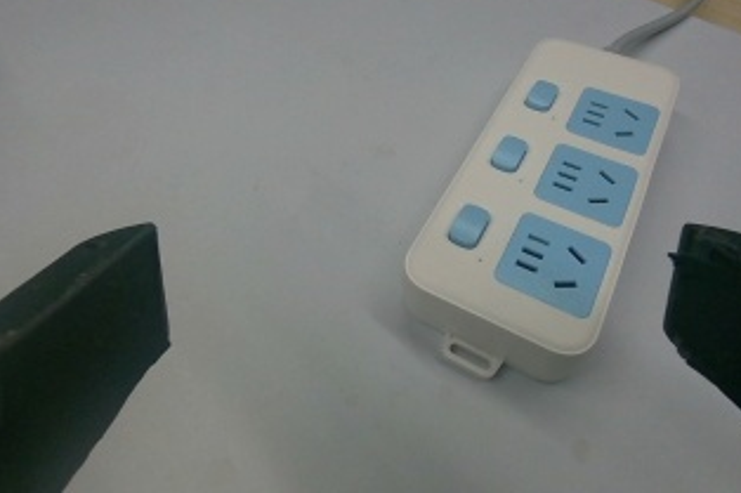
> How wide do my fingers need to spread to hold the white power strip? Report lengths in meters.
0.069 metres
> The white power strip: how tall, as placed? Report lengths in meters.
0.031 metres
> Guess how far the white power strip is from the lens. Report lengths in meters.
0.184 metres
